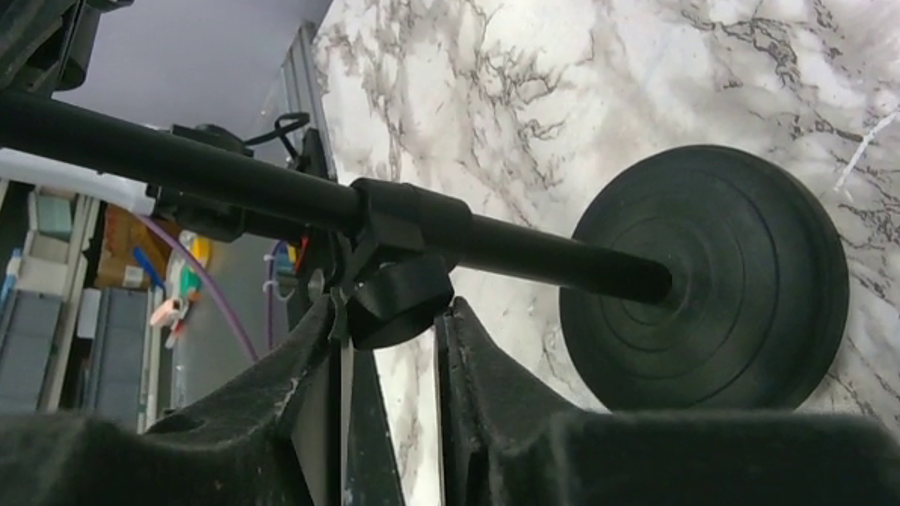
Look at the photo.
(1) What about the round-base mic holder at <743, 333>, within 50mm of the jaw tips?
Solution: nope
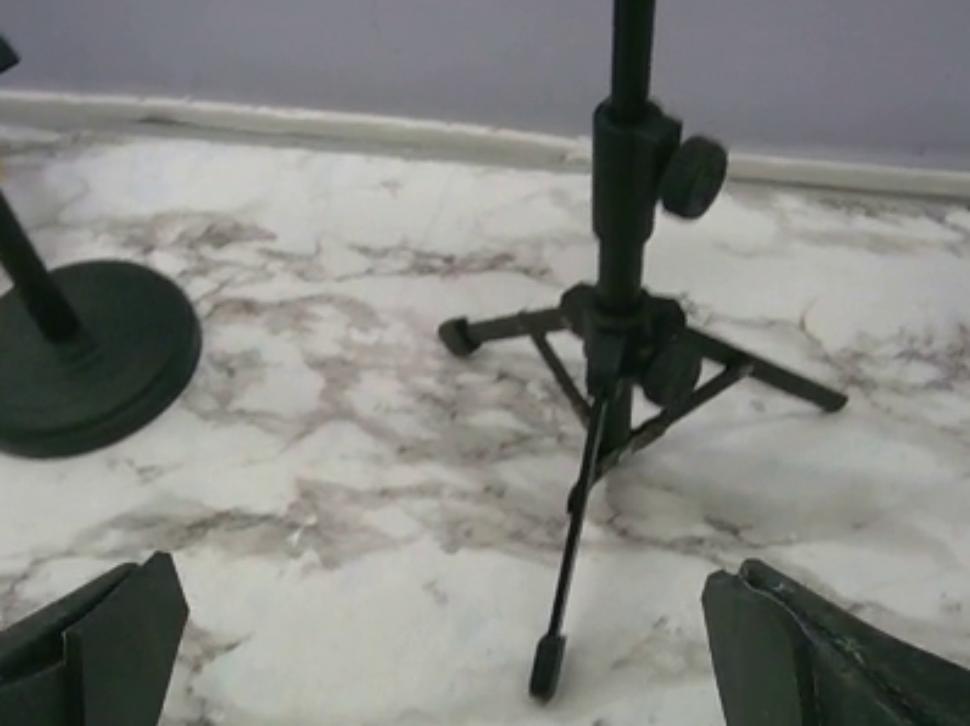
(2) What about the round-base mic holder at <40, 395>, within 100mm of the jaw tips?
Solution: nope
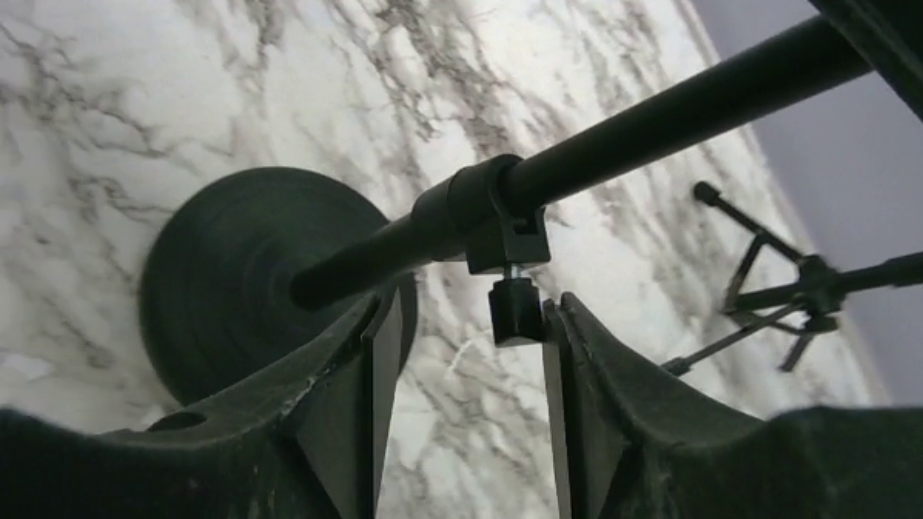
(3) What about the round-base mic holder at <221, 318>, within 96mm of the jaw tips?
Solution: nope
